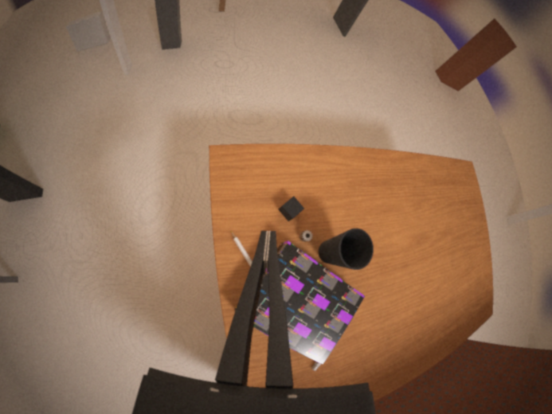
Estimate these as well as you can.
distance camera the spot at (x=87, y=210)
90.2 centimeters.

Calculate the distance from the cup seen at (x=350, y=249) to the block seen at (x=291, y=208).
14.9 centimeters.

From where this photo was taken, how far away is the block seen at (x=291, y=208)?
44.6 centimeters.

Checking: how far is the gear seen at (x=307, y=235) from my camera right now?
46.6 centimeters.

